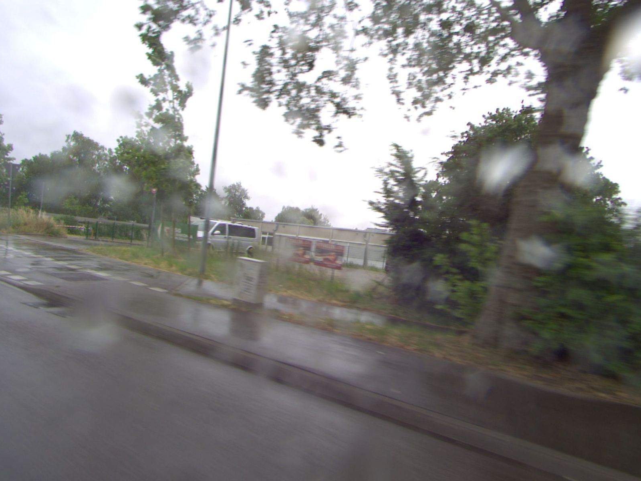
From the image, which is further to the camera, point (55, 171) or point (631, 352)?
point (55, 171)

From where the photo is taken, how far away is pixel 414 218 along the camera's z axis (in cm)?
1259

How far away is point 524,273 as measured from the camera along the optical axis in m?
5.74

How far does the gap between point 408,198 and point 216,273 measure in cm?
649

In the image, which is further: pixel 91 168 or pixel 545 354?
pixel 91 168

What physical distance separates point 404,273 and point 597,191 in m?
28.9

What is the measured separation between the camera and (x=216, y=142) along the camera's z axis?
476 inches

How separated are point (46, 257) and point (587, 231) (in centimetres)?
1403

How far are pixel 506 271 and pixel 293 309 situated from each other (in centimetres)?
495

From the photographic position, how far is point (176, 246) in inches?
717

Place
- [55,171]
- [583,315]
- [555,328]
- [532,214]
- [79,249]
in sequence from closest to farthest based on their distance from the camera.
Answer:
1. [583,315]
2. [555,328]
3. [532,214]
4. [79,249]
5. [55,171]

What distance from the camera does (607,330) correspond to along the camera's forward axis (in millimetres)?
5031

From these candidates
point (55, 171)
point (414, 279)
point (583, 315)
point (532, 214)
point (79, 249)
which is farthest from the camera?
point (55, 171)

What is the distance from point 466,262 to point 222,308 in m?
6.78

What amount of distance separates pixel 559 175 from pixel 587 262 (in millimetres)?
1352

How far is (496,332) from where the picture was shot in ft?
19.2

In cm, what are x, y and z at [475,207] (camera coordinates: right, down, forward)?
(363, -75, 917)

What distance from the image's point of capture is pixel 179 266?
43.2ft

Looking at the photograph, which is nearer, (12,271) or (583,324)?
(583,324)

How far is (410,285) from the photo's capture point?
39.1ft

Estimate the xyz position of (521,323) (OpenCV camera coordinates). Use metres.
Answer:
(2.95, 1.17, 5.70)

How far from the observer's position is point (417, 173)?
38.6ft

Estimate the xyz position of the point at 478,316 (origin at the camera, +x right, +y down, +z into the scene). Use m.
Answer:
(2.72, 1.25, 6.68)
